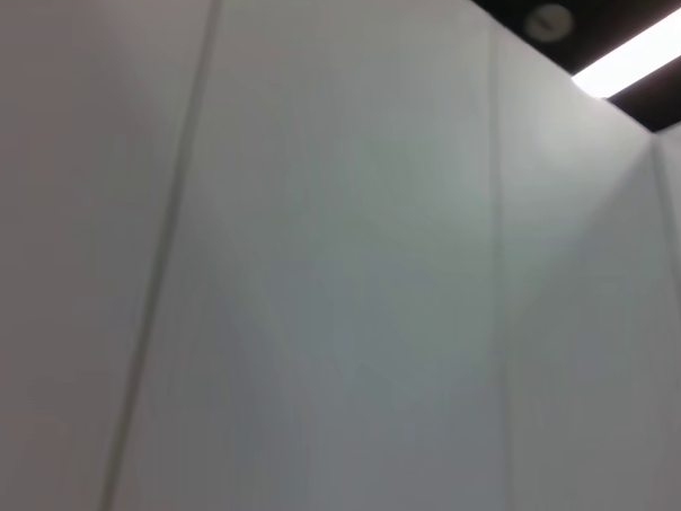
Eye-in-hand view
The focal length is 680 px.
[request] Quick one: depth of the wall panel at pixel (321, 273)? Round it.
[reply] Roughly 60 centimetres.
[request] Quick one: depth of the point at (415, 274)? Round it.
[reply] Roughly 67 centimetres.
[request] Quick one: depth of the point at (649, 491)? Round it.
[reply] Roughly 83 centimetres.
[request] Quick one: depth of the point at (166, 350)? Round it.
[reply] Roughly 49 centimetres.
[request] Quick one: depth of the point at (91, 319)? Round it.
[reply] Roughly 46 centimetres.
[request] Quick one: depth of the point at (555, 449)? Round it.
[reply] Roughly 74 centimetres.
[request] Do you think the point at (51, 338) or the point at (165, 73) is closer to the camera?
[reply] The point at (51, 338) is nearer the lens.
